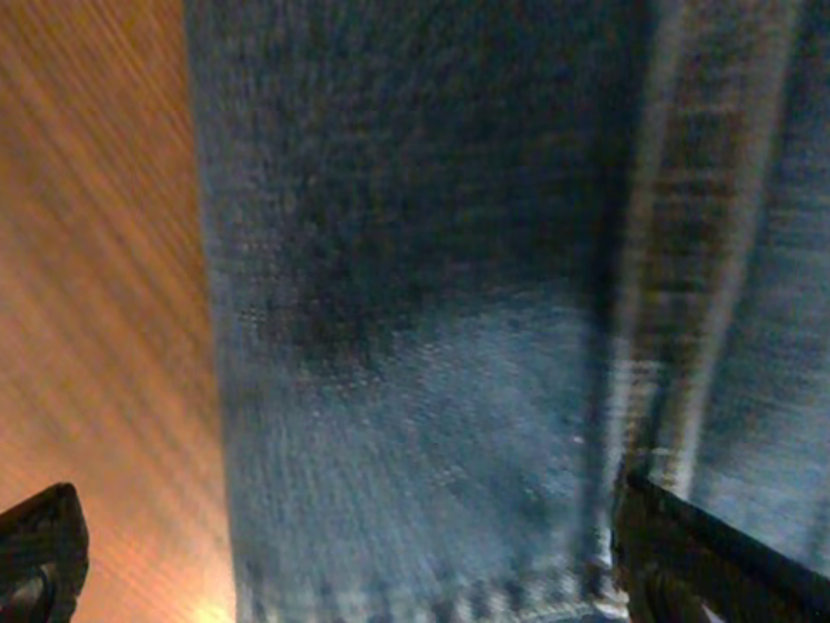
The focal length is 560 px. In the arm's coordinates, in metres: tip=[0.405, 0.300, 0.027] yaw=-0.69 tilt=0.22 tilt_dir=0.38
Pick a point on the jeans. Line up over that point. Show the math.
Jeans: pixel (419, 127)
Spot straight below the gripper: (334, 422)
Error right in the picture ≈ 0.017 m
Error up in the picture ≈ 0.064 m
Picture right, in the arm's axes = (cos(yaw), sin(yaw)) = (cos(-0.69), sin(-0.69)) = (0.771, -0.637)
Picture up, in the arm's axes = (-sin(yaw), cos(yaw)) = (0.637, 0.771)
Move = error right · picture right + error up · picture up = 0.017 · (0.771, -0.637) + 0.064 · (0.637, 0.771) = (0.054, 0.039) m
Goal = tip + move = (0.405, 0.300) + (0.054, 0.039) = (0.459, 0.339) m
Length of the move = √(0.054² + 0.039²) = 0.067 m
Lined up before moving (within 0.02 m)? 0.067 ≥ 0.02, so no
